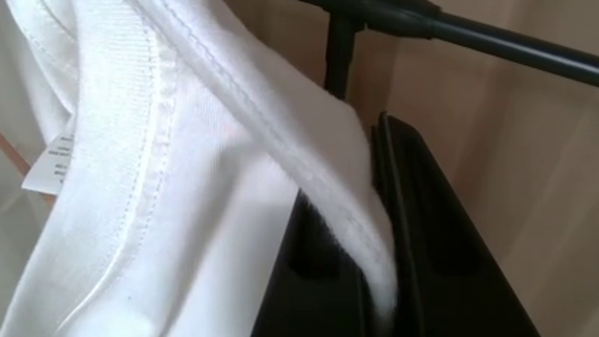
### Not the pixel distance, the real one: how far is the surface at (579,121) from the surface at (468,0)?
About 20 cm, straight-line.

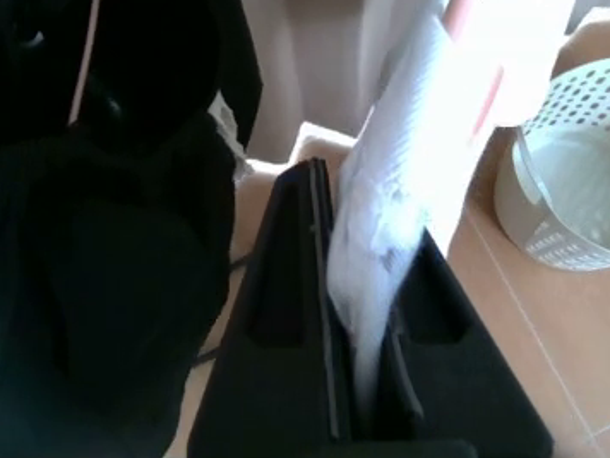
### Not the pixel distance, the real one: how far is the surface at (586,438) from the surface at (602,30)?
About 90 cm, straight-line.

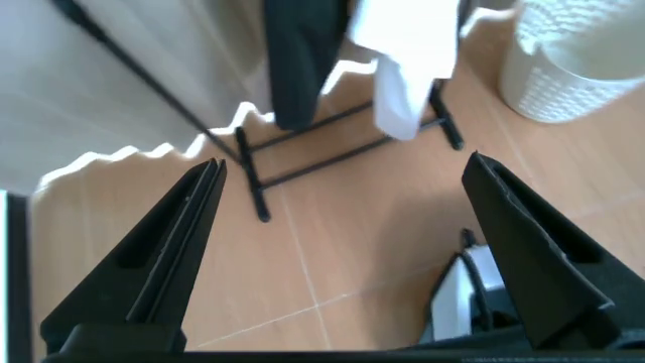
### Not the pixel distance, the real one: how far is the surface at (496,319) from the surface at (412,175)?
About 54 cm, straight-line.

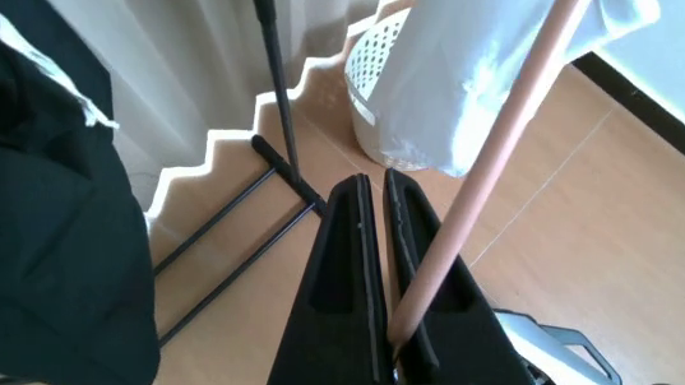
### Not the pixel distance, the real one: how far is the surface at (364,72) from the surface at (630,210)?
About 95 cm, straight-line.

